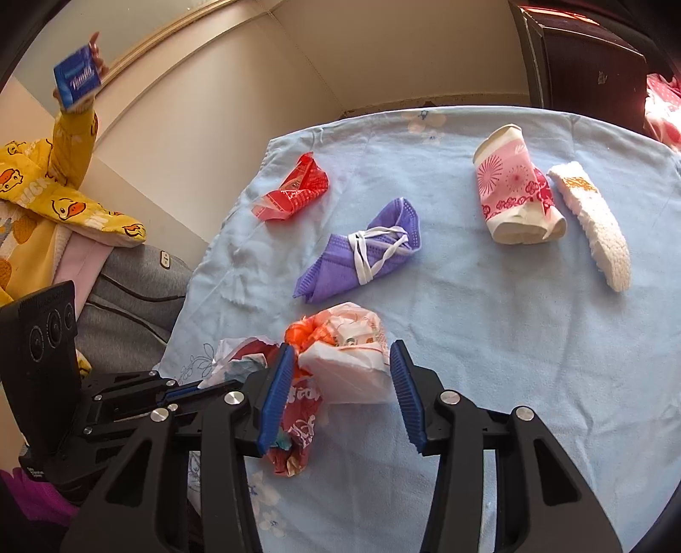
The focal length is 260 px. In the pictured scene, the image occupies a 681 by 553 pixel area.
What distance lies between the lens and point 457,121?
0.19 metres

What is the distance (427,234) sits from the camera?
173mm

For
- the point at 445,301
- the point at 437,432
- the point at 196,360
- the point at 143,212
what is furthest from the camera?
the point at 143,212

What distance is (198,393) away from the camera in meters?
0.13

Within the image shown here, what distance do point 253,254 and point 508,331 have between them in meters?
0.24

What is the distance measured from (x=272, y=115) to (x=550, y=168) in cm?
107.3

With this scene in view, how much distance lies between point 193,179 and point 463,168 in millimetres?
831

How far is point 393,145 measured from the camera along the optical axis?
0.757 feet

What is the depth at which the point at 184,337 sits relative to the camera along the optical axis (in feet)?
0.86

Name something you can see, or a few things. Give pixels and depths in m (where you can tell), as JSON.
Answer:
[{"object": "orange-and-white bag", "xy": [345, 353], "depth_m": 0.116}, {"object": "blue packet", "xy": [78, 81]}]

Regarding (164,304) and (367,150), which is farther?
(164,304)

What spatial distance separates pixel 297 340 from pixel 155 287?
326mm

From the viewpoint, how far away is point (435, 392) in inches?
3.19

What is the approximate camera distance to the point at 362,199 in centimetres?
22.0

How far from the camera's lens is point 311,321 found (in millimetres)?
136

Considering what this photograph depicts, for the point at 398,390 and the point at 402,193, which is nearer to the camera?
the point at 398,390

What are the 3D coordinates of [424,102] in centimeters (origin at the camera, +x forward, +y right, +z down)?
(98.4, 39.4, -84.0)

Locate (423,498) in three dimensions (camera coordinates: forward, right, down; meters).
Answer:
(0.098, 0.043, 0.116)
